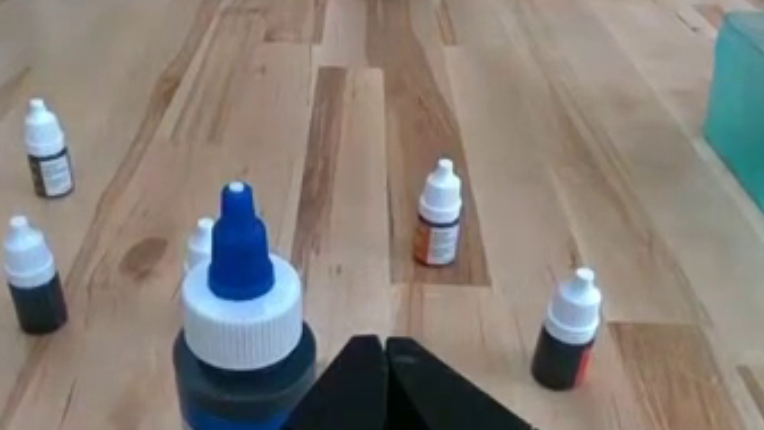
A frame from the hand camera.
> Does aligning the hand with the blue bottle at (x=242, y=362) involve moving right?
no
> find the forward offset of the blue bottle at (x=242, y=362) from the fingertips along the gripper's axis
(Unit: centimeters)
4.9
